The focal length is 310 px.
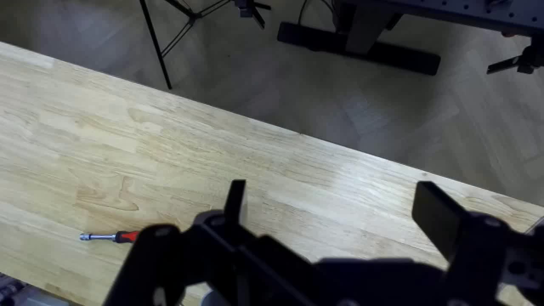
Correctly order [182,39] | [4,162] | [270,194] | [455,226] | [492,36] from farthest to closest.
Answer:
[182,39]
[492,36]
[4,162]
[270,194]
[455,226]

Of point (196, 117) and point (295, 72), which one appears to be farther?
point (295, 72)

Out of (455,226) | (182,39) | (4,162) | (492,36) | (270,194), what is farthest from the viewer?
(182,39)

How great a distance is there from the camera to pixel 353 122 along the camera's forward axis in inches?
48.27

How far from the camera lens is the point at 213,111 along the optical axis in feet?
1.959

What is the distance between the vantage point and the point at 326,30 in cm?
117.7

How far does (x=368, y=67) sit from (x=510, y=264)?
1.179 meters

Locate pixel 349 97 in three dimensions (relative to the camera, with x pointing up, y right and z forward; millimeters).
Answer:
(225, 297, 1219)

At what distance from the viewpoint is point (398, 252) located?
576 millimetres

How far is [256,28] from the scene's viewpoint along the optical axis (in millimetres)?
1249

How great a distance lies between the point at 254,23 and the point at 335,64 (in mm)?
361

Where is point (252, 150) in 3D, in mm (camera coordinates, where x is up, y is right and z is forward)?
(8, -41, 594)

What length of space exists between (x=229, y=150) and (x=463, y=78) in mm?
991

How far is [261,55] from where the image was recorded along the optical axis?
1257 millimetres

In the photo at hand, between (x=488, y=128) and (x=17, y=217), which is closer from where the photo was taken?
(x=17, y=217)

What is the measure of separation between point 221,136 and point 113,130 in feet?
0.745

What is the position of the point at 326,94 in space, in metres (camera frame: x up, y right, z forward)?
(0.235, 0.208, 1.231)

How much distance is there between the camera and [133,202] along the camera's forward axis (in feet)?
2.120

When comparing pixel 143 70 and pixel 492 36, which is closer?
pixel 492 36

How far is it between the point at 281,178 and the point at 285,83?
739 mm

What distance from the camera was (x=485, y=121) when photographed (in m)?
1.152

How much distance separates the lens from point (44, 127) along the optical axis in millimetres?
660

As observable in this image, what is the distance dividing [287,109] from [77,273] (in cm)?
87.4
